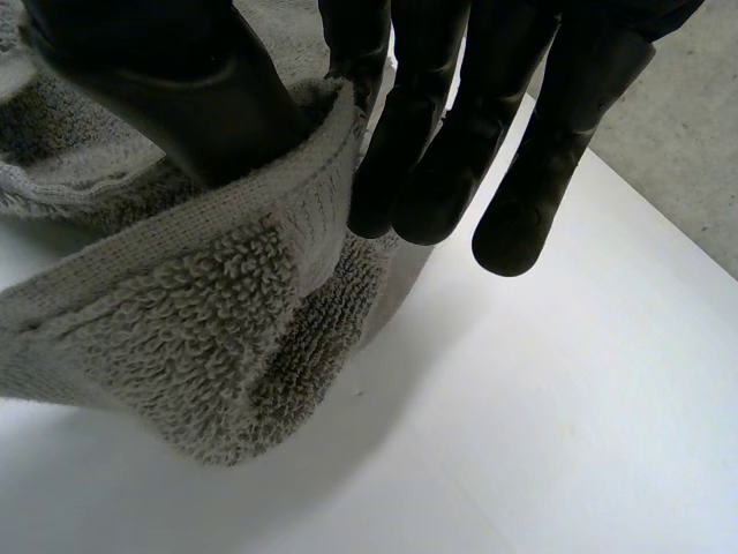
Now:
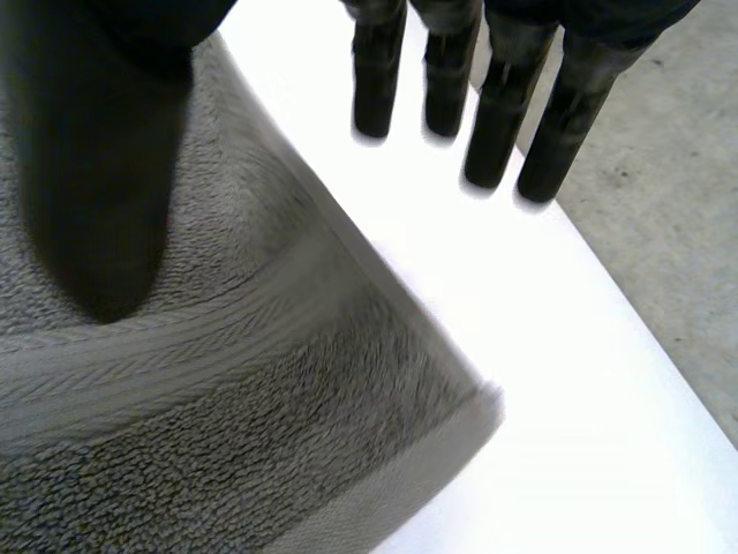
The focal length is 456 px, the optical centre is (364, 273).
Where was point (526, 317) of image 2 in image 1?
[572, 225]
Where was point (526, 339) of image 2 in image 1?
[578, 242]
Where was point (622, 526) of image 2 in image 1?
[699, 381]
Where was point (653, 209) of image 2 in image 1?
[659, 113]
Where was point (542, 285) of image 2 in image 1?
[577, 197]
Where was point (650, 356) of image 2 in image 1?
[683, 247]
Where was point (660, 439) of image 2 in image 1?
[710, 312]
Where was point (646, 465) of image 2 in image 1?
[705, 333]
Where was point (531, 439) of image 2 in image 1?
[607, 319]
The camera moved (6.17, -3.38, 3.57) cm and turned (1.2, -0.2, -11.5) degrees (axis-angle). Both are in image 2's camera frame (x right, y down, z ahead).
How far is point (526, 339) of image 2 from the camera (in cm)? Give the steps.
In image 1: (578, 242)
Lens distortion: small
With the camera's turn undone = (578, 242) rotated by (-1.2, 0.2, 11.5) degrees = (581, 295)
Parallax in x = 581 - 526 = 55 px
Pixels from centre = 581 - 364 = 217 px
Depth = (focal length * move right - pixels from centre * move ahead) / parallax = (456 * 6.17 - 217 * 3.57) / 55 = (2813.52 - 774.69) / 55 = 2038.83 / 55 = 37.1 cm
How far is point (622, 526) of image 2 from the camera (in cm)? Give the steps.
In image 1: (699, 381)
Lens distortion: small
With the camera's turn undone = (699, 381) rotated by (-1.2, 0.2, 11.5) degrees = (674, 457)
Parallax in y = 457 - 526 = -69 px
Pixels from centre = 457 - 273 = 184 px
Depth = (focal length * move down - pixels from centre * move ahead) / parallax = (456 * (-3.38) - 184 * 3.57) / (-69) = (-1541.28 - 656.88) / (-69) = -2198.16 / (-69) = 31.9 cm
